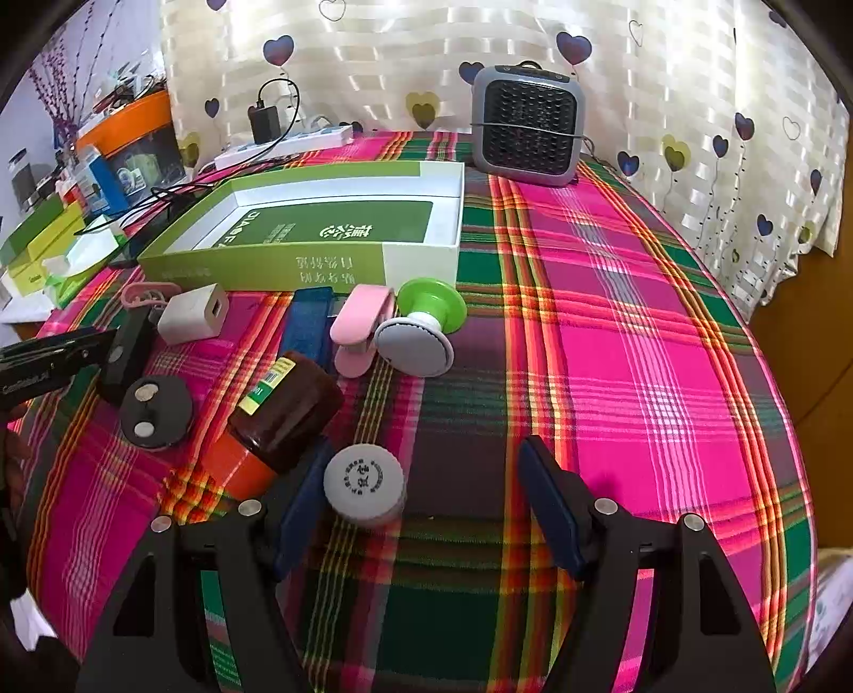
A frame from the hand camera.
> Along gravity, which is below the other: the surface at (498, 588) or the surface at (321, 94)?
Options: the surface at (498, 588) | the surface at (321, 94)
the surface at (498, 588)
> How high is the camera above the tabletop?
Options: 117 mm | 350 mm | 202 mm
117 mm
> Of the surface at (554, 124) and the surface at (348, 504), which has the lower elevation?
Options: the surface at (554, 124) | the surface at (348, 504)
the surface at (348, 504)
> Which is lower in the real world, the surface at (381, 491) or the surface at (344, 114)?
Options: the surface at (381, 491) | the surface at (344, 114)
the surface at (381, 491)
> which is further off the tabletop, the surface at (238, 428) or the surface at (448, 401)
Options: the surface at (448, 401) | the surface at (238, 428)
the surface at (238, 428)
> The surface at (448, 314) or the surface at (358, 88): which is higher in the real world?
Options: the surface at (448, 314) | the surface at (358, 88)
the surface at (358, 88)
